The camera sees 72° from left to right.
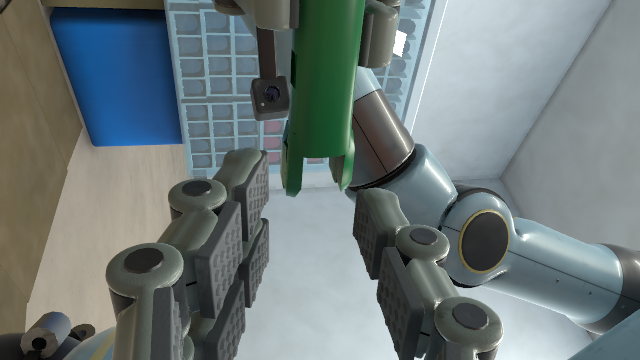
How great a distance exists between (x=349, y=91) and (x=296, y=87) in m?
0.018

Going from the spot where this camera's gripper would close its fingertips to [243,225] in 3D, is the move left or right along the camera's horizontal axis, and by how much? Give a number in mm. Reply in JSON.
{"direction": "left", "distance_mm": 19}

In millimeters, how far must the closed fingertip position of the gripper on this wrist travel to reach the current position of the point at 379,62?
60

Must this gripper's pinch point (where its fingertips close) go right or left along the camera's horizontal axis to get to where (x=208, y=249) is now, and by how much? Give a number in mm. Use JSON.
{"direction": "left", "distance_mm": 21}

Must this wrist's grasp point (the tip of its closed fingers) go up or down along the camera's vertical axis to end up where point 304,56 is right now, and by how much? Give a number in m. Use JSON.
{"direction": "up", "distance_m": 0.054}

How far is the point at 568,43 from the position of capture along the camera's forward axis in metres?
3.103

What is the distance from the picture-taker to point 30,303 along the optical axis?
0.630m

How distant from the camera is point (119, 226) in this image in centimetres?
114.3

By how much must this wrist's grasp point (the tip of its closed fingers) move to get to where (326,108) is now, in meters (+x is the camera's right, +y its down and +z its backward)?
(0.005, -0.039, -0.006)

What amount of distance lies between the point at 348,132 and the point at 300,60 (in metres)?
0.032

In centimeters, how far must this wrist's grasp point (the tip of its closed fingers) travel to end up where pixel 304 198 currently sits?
360.9

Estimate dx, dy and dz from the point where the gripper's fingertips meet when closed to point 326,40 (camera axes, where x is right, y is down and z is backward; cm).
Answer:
(0.5, -5.8, 0.7)

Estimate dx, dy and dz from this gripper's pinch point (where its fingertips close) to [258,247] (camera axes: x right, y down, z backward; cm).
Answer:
(-1.7, 0.8, 0.4)

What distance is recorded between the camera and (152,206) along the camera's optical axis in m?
1.627

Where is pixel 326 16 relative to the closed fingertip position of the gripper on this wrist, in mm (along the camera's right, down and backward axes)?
(5, -64, 11)

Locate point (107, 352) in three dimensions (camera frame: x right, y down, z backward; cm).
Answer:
(-13.7, 11.1, -28.2)

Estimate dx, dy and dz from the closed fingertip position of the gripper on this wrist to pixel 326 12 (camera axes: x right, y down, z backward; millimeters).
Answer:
(5, -65, 11)

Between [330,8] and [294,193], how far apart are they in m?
0.071

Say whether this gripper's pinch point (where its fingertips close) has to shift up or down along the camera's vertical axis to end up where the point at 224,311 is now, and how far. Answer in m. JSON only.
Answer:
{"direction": "down", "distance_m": 0.020}

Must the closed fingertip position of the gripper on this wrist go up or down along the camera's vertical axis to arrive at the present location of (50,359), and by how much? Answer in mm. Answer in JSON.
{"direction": "down", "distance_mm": 132}
